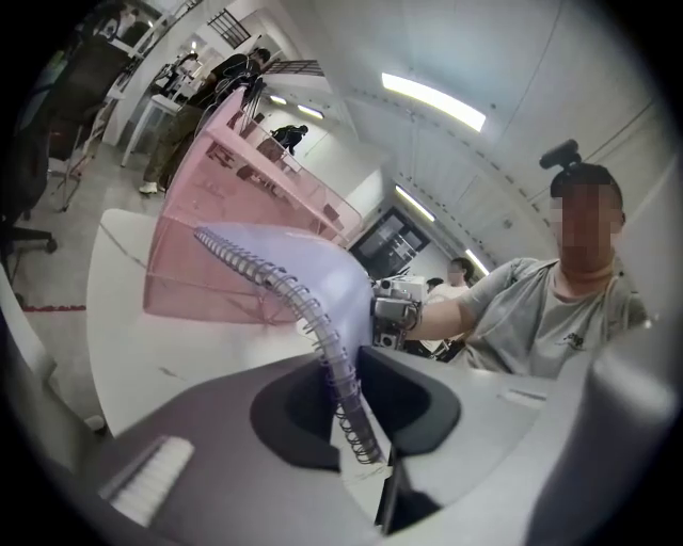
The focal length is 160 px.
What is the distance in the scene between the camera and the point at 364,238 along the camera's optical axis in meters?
5.299

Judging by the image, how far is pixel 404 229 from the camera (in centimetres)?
479.1

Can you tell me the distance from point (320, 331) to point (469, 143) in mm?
2627

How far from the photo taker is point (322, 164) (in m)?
3.460

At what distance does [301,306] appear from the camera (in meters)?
0.089

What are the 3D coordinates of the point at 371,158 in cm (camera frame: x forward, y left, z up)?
(309.4, -60.7, 248.2)

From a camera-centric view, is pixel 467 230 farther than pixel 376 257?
No

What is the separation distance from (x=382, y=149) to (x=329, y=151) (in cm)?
130.4

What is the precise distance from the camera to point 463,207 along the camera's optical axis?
2568 mm

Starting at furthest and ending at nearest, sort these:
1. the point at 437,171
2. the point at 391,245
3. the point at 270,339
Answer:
the point at 391,245 → the point at 437,171 → the point at 270,339

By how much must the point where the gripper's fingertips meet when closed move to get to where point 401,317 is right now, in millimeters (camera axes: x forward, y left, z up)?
(117, -78, -16)

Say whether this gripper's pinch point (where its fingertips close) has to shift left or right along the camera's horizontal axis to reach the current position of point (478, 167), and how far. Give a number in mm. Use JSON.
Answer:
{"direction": "right", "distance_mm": 1671}

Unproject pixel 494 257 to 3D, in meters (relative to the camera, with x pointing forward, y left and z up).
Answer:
(2.800, -3.335, 0.297)

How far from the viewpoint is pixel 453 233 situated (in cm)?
326.3

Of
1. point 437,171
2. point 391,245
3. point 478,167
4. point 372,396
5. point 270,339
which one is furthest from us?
point 391,245

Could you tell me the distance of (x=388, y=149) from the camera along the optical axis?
116.31 inches

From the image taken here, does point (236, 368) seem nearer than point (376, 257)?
Yes

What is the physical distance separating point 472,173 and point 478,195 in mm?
428

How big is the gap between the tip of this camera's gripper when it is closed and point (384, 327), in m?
0.167

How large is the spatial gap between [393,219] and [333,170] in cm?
250.8

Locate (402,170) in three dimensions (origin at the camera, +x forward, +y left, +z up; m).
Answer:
(3.270, -1.363, 2.354)

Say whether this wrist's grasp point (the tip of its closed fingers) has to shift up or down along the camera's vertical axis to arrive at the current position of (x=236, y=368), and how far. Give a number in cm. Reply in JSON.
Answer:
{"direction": "down", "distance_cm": 9.6}

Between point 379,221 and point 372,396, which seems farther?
point 379,221

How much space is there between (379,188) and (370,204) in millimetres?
499

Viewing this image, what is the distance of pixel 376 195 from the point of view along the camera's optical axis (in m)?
3.923

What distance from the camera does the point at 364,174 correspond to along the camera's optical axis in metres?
3.145

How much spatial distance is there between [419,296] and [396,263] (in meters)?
4.920
